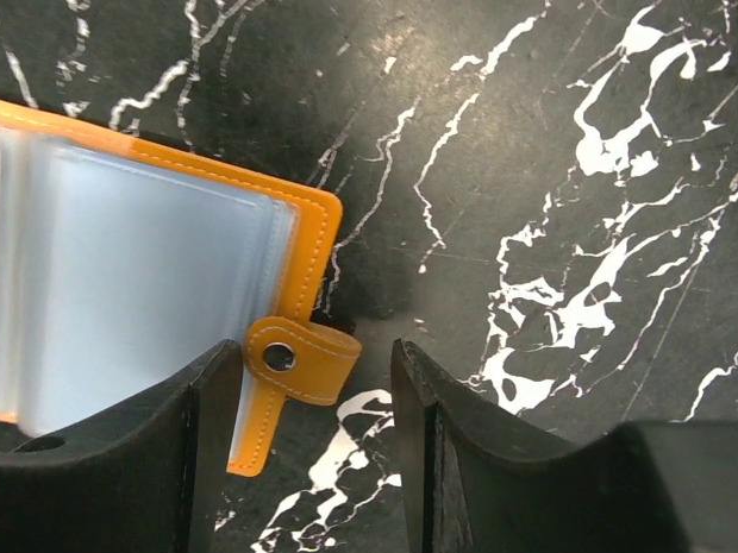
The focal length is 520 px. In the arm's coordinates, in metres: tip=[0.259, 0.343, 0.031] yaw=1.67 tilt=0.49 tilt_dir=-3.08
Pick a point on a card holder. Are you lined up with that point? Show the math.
Card holder: pixel (67, 250)
Where the gripper would land: (313, 347)
Gap right in the picture ~ -0.065 m
Gap up in the picture ~ 0.030 m
Picture right, in the arm's axes = (cos(yaw), sin(yaw)) = (cos(1.67), sin(1.67)) = (-0.099, 0.995)
Picture up, in the arm's axes = (-sin(yaw), cos(yaw)) = (-0.995, -0.099)
Move = gap right * picture right + gap up * picture up = -0.065 * (-0.099, 0.995) + 0.030 * (-0.995, -0.099) = (-0.023, -0.068) m
Goal = tip + move = (0.259, 0.343) + (-0.023, -0.068) = (0.236, 0.275) m
Length of the move = sqrt((-0.023)**2 + (-0.068)**2) = 0.072 m
Lined up (within 0.02 m)? 0.072 >= 0.02, so no
